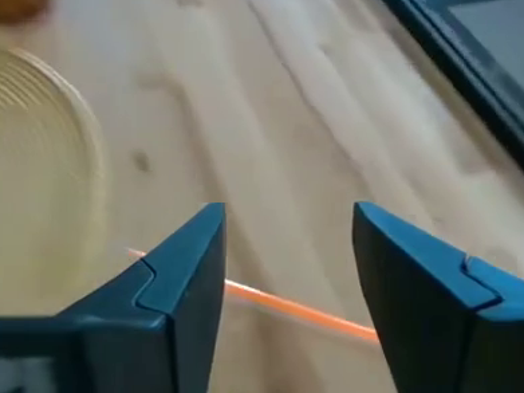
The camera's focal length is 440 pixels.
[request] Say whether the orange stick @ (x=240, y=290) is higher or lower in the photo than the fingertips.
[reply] The orange stick @ (x=240, y=290) is lower in the photo.
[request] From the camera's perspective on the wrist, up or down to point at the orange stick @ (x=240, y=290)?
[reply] Camera frame says down.
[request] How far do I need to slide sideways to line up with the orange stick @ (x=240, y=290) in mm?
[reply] Around 21 mm left.
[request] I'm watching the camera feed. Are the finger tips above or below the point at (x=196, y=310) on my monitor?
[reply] The finger tips appear above the point at (x=196, y=310) in the shot.
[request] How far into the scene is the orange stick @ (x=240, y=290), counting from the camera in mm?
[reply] Its depth is about 264 mm.
